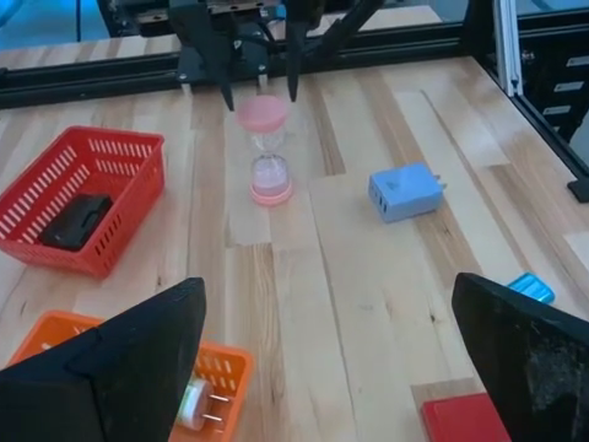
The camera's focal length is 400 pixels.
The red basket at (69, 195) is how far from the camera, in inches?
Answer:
approx. 16.5 in
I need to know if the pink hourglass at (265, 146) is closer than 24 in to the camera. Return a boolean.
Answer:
true
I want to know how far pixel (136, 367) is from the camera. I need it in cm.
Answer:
approx. 7.0 cm
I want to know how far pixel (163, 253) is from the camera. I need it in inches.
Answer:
approx. 14.8 in
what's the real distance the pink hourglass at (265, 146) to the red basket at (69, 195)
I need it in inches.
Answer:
approx. 8.8 in
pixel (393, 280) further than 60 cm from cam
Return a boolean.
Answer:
false
